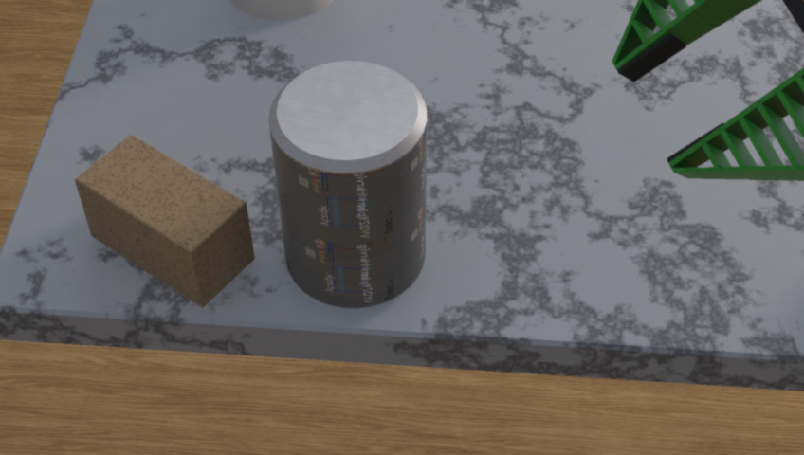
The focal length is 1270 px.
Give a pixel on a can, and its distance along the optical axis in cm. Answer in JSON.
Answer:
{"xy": [351, 181], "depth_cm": 57.7}

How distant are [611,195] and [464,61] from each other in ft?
0.443

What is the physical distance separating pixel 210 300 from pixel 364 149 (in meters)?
0.137

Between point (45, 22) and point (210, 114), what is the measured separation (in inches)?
61.17

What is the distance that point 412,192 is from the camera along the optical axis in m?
0.606

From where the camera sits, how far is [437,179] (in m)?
0.713

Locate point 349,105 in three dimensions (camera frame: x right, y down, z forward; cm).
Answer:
(-2.5, -5.7, 59.4)

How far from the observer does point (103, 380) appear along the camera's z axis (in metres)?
1.714

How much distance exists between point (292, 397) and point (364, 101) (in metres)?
1.142

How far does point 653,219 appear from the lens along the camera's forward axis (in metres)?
0.693

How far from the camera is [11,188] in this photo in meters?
1.942

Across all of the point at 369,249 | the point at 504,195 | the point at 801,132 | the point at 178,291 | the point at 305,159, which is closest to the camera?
the point at 801,132

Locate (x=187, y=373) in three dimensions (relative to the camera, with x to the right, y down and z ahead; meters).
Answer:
(-0.290, 0.198, 1.720)

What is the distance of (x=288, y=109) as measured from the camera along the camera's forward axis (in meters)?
0.593

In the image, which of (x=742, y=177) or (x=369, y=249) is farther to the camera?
(x=369, y=249)

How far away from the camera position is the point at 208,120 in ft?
2.442

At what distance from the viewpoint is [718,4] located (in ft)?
1.175

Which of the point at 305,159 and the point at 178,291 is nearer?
the point at 305,159
